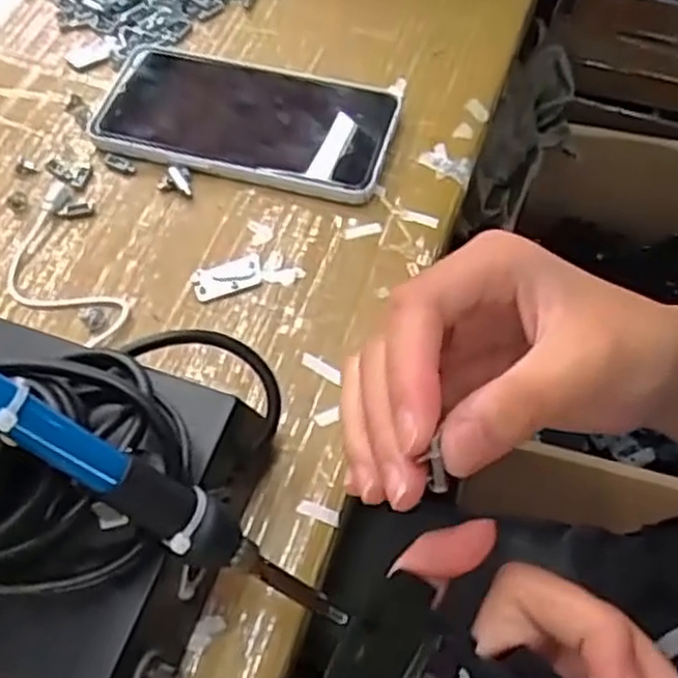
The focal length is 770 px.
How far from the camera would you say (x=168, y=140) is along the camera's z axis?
1.378ft

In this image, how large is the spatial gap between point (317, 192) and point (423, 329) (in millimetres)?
225

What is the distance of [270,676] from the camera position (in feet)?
0.993

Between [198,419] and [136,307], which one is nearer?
[198,419]

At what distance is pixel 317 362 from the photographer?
1.205ft

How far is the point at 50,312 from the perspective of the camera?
1.258 feet

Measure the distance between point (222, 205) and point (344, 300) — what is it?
8.8cm

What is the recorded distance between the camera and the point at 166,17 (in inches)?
18.83

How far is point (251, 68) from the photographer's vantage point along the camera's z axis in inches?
17.71

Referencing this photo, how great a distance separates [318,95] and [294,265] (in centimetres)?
11.0

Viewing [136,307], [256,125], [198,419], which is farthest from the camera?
[256,125]

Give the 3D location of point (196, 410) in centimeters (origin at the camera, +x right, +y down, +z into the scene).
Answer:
(-5.6, 2.8, 30.2)

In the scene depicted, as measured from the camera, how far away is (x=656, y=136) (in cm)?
95.4

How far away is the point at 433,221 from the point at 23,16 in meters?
0.303

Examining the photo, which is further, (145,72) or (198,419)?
(145,72)

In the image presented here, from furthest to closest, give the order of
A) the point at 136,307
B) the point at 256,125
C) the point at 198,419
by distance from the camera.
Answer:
the point at 256,125, the point at 136,307, the point at 198,419

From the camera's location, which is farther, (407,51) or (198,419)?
(407,51)

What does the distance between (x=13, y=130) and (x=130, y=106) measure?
7.3cm

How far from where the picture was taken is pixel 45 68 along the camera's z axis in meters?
0.474

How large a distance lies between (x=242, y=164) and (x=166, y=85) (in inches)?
2.98

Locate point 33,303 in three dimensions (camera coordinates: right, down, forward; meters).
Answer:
(-0.154, -0.018, 0.387)

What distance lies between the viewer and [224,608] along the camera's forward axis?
0.318 meters

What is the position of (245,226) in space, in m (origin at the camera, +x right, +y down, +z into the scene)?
(-0.050, -0.059, 0.404)
